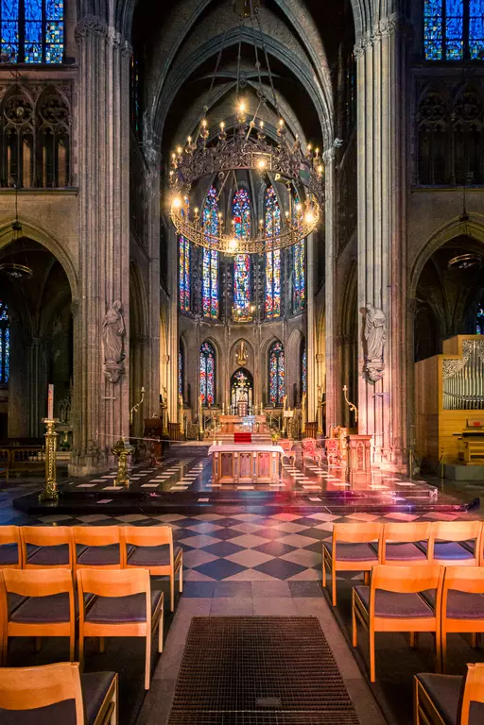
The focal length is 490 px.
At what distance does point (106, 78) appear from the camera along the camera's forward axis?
15.1 meters

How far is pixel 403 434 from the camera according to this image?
47.4ft

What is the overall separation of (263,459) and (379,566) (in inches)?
337

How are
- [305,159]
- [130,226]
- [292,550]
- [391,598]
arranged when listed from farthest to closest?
[130,226] → [305,159] → [292,550] → [391,598]

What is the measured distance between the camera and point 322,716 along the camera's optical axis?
3.00 m

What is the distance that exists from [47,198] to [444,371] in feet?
43.9

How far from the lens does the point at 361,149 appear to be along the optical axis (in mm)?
15734

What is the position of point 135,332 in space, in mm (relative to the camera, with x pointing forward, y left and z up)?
(22000, 4797, 1343)

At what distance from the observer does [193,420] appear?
33.8 metres

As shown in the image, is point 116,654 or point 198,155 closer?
point 116,654

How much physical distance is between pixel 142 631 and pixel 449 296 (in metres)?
21.8

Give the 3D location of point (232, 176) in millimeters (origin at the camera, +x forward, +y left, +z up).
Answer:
(36719, 747, 14055)

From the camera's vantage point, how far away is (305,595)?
198 inches

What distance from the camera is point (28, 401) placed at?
2259 centimetres

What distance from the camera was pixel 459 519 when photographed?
837 centimetres

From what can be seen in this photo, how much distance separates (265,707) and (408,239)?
48.3ft

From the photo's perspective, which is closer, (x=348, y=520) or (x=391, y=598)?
(x=391, y=598)

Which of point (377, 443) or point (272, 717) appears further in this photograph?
point (377, 443)

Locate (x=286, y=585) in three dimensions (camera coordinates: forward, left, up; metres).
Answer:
(5.29, -0.49, -2.43)

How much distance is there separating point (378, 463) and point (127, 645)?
37.8ft

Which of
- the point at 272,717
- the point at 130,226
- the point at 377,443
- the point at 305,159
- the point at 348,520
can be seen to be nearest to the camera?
the point at 272,717

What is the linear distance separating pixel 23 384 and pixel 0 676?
23041 mm

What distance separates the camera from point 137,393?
2159 centimetres
